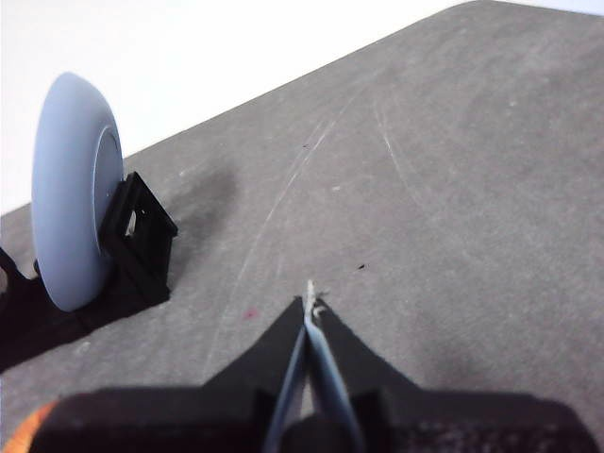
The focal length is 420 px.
how far from the blue plate at x=71, y=189 are the gripper tips right now
Answer in millimeters. No need to be exact. Tell me briefly.

230 mm in a straight line.

